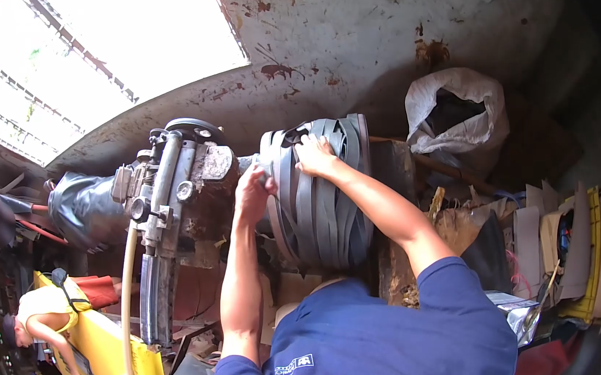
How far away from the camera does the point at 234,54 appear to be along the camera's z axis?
0.744 metres

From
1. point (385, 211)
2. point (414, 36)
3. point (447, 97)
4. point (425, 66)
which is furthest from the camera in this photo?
point (425, 66)

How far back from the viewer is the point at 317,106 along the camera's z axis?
1.045 m

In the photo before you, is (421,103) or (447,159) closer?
(421,103)

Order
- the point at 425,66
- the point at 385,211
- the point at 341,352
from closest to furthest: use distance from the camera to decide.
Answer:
1. the point at 341,352
2. the point at 385,211
3. the point at 425,66

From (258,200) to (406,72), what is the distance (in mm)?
825

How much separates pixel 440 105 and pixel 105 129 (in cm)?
172.3

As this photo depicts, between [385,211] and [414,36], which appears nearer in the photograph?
[385,211]

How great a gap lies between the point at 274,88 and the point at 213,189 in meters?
0.514

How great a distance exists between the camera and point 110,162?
4.210 ft

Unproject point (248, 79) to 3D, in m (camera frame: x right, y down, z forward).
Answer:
(-0.202, -0.433, 0.811)

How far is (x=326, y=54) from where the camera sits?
0.706 m

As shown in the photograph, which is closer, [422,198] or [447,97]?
[447,97]

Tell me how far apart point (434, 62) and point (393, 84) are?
0.758 ft

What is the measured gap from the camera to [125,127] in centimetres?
99.5

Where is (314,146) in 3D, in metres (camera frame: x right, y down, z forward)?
(0.032, -0.093, 0.510)

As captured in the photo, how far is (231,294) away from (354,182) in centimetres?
30.5

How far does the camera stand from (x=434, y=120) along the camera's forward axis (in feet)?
2.293

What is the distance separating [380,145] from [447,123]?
1.045ft

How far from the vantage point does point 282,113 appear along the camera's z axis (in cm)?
108.9

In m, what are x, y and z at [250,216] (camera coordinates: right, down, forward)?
(-0.097, 0.056, 0.430)

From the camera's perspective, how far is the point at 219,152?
23.25 inches

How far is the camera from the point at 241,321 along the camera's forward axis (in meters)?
0.328
